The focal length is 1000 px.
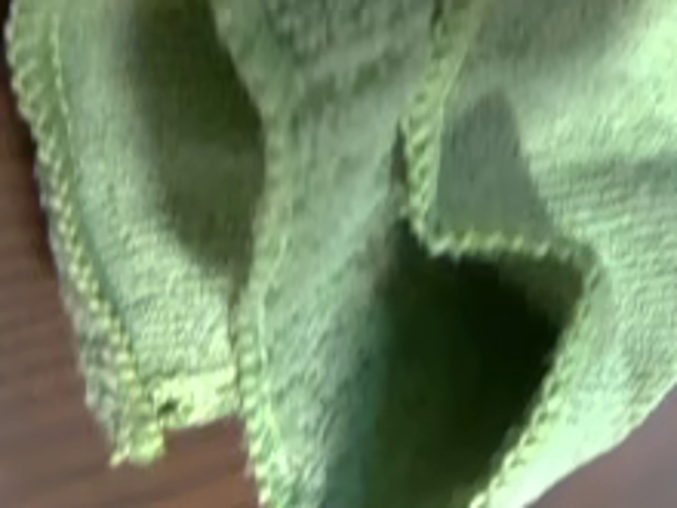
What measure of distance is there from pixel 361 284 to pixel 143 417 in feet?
0.11

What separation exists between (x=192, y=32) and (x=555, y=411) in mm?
53

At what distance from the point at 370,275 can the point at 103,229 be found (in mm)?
30

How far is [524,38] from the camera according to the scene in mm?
103

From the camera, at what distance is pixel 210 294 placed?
0.13 meters

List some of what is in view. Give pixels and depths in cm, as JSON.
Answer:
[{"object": "cloth", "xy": [487, 78], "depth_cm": 10.3}]

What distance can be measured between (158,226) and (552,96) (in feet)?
0.16

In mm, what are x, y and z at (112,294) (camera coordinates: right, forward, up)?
(-25, 117, -4)

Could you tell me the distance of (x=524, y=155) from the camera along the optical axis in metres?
0.12

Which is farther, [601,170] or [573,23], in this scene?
[601,170]

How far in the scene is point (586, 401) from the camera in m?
0.11

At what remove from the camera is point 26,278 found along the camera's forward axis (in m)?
0.13

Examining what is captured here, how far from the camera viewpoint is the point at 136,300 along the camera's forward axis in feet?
0.40

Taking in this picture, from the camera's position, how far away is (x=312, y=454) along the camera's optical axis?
0.11 metres

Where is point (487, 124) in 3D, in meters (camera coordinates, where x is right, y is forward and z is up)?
(0.016, 0.107, 0.014)

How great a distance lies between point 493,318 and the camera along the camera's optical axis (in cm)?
11.7

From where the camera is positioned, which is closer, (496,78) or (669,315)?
(496,78)
